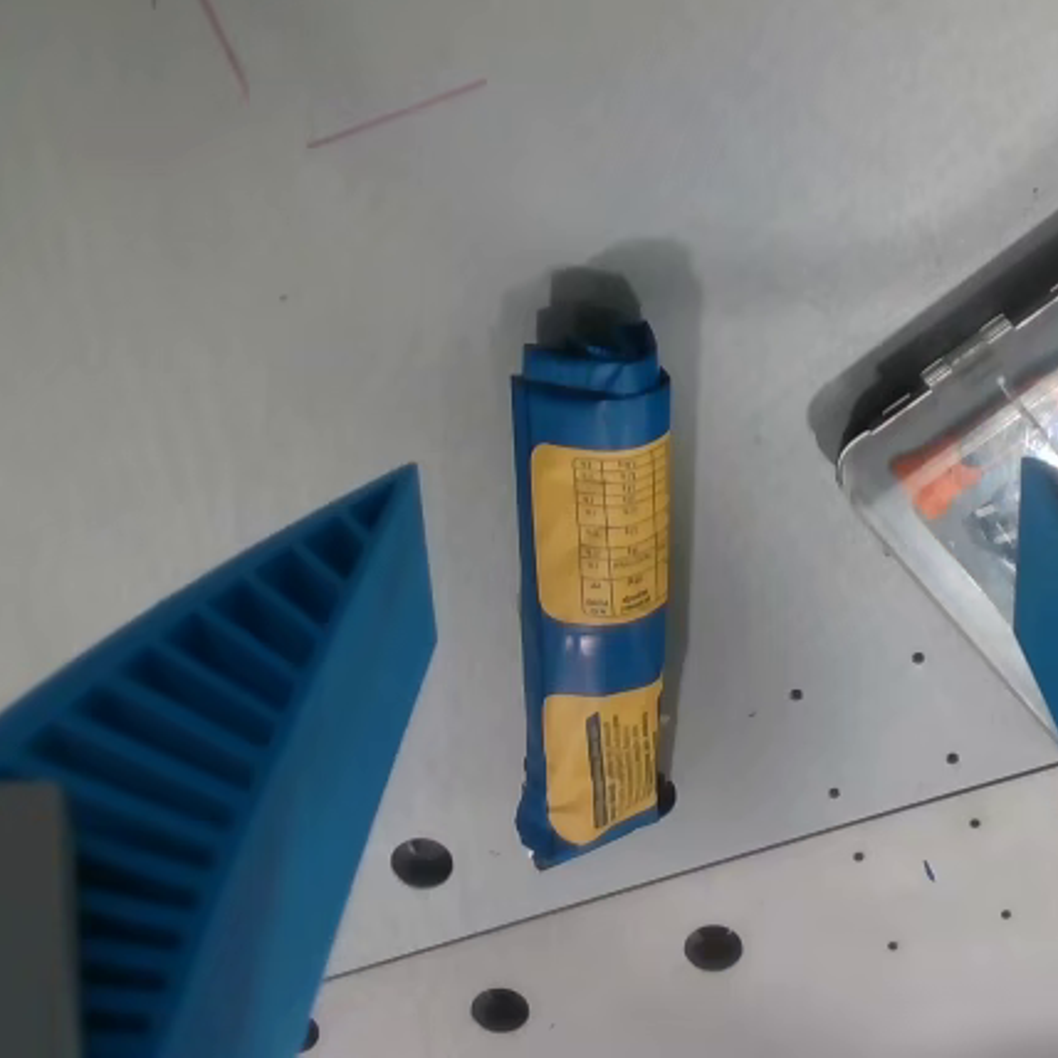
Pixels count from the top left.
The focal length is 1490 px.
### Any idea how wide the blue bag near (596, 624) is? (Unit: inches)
1.5

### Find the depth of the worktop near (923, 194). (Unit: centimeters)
36.3

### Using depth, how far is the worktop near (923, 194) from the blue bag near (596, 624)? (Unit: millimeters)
134

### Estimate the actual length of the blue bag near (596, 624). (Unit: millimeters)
147

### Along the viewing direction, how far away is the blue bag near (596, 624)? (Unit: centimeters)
37.9

